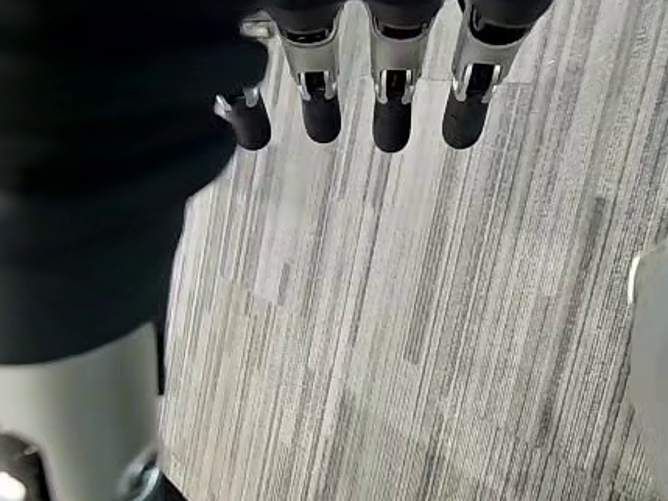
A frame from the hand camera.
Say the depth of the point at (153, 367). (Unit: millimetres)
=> 84 mm
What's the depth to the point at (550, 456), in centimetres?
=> 63.4 cm
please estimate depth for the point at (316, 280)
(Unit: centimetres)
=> 90.7 cm
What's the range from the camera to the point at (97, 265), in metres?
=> 0.065 m
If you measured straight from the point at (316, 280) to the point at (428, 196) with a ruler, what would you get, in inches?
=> 10.8 in
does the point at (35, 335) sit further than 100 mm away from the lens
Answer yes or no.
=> No
